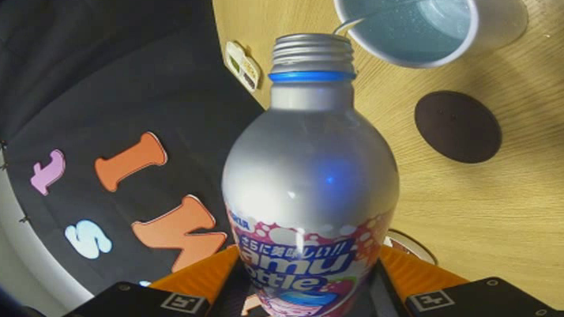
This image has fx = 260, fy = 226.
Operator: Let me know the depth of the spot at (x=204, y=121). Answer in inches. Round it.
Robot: Roughly 26 in
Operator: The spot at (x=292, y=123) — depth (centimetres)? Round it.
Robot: Roughly 8 cm
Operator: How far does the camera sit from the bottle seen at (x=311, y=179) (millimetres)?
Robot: Roughly 74 mm
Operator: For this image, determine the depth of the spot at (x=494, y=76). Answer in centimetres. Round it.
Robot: Roughly 13 cm
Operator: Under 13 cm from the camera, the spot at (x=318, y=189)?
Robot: Yes
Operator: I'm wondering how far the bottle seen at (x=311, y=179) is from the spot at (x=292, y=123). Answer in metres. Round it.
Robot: Roughly 0.02 m
